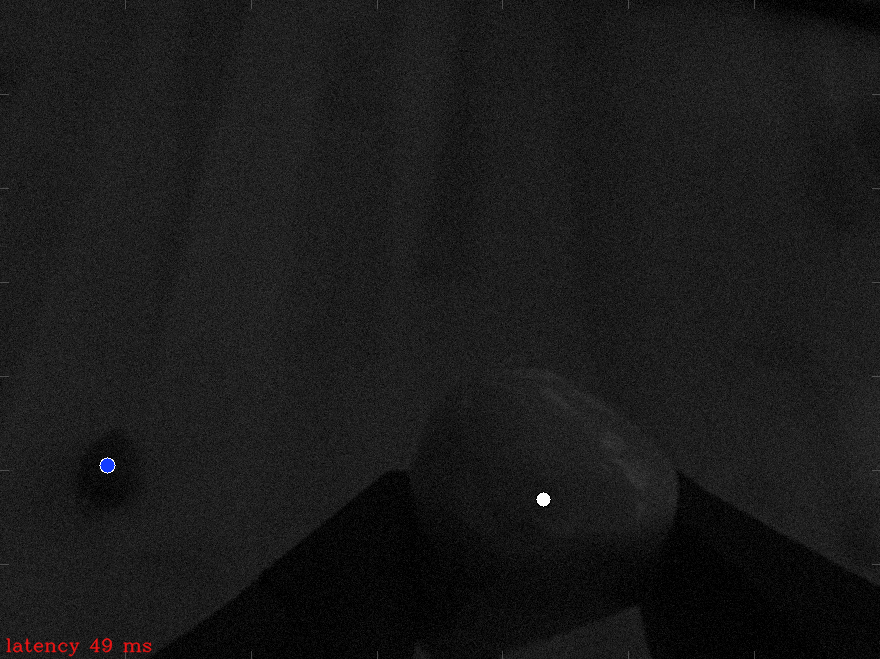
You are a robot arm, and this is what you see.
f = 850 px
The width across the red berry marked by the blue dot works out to 24 mm.
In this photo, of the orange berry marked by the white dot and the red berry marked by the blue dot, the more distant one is the red berry.
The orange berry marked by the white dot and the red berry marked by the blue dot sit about 253 mm from each other.
